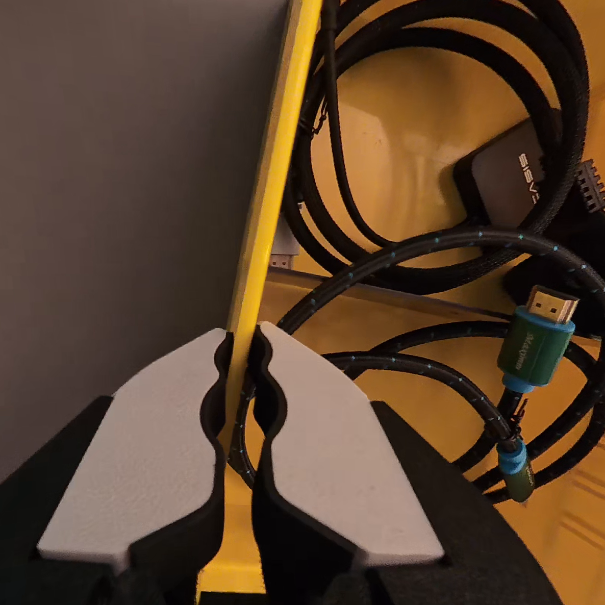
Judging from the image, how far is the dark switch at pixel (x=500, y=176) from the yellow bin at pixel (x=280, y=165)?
The real-world distance between the dark switch at pixel (x=500, y=176) and the yellow bin at pixel (x=280, y=165) is approximately 6.4 inches.

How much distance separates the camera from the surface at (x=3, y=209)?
The surface at (x=3, y=209) appears at a camera distance of 7.0 inches.

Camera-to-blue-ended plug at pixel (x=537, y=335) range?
From the viewpoint of this photo, the blue-ended plug at pixel (x=537, y=335) is 7.1 inches away.

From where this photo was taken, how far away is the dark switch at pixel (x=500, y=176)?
The distance between the camera and the dark switch at pixel (x=500, y=176) comes out to 9.5 inches.

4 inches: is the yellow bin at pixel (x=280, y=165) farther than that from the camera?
Yes

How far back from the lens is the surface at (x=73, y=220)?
The surface at (x=73, y=220) lies at roughly 7.4 inches from the camera.

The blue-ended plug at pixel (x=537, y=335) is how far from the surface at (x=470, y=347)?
distance from the surface at (x=470, y=347) to the blue-ended plug at pixel (x=537, y=335) is roughly 3.0 inches

